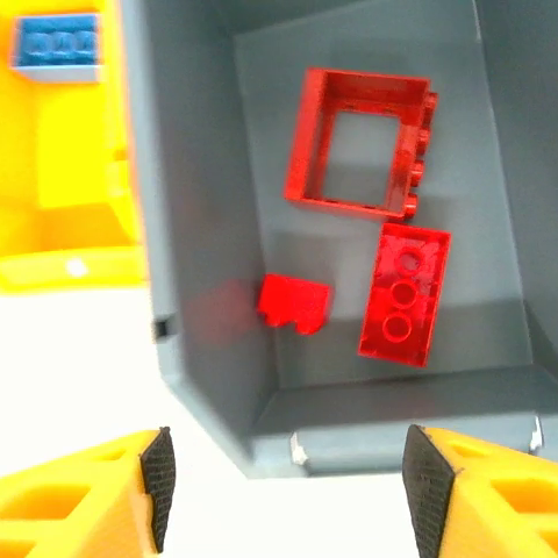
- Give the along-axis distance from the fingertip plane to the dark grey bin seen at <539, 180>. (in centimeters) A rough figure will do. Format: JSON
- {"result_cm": 11}
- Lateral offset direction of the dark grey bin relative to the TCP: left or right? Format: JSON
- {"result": "right"}
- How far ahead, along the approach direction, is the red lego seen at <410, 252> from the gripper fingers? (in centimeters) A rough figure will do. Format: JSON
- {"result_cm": 13}
